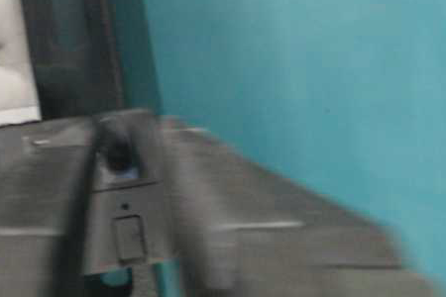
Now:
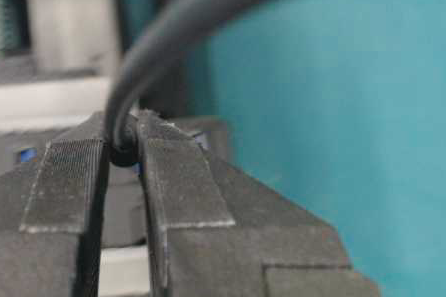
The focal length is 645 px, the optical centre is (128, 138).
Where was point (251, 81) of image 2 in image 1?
[200, 66]
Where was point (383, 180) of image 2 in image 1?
[367, 175]
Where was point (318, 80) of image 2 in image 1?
[281, 60]
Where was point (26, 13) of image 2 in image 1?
out of view
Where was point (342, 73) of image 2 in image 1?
[309, 50]
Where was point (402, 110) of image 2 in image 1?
[385, 90]
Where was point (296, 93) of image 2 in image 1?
[256, 77]
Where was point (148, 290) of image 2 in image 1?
out of view
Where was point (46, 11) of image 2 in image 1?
out of view
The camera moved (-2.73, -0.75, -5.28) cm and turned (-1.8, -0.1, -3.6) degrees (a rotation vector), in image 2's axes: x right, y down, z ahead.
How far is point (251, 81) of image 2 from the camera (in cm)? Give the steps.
Match in image 1: (200, 66)
Lens distortion: small
With the camera's turn undone = (200, 66) rotated by (1.8, 0.1, 3.6) degrees = (206, 50)
Shift in x = 206 - 251 = -45 px
Pixels from centre = 206 - 128 = 78 px
Depth = (focal length × move right - pixels from centre × move ahead) / shift = (645 × (-2.73) - 78 × (-5.28)) / (-45) = (-1760.85 - (-411.84)) / (-45) = -1349.01 / (-45) = 30.0 cm
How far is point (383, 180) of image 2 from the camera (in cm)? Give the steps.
Match in image 1: (367, 175)
Lens distortion: small
With the camera's turn undone = (367, 175) rotated by (1.8, 0.1, 3.6) degrees = (366, 170)
Shift in x = 366 - 383 = -17 px
Pixels from centre = 366 - 128 = 238 px
Depth = (focal length × move right - pixels from centre × move ahead) / shift = (645 × (-2.73) - 238 × (-5.28)) / (-17) = (-1760.85 - (-1256.64)) / (-17) = -504.21 / (-17) = 29.7 cm
